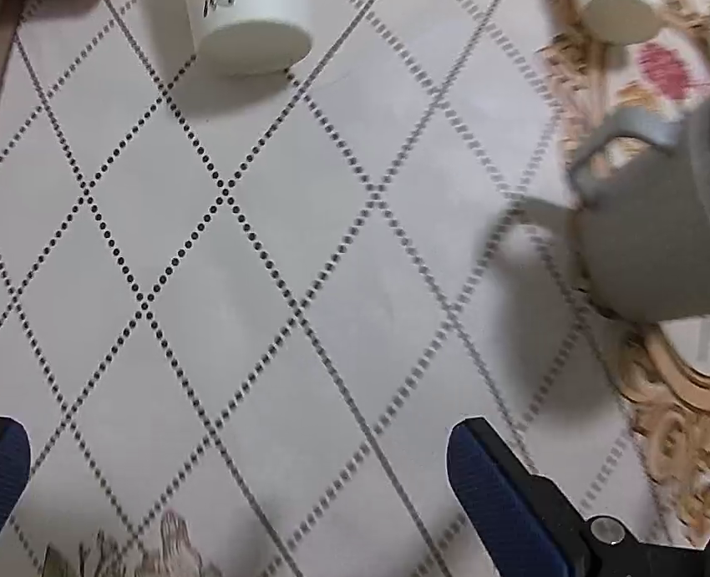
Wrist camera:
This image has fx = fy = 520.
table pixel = 232,224
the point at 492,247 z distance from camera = 22.9 cm
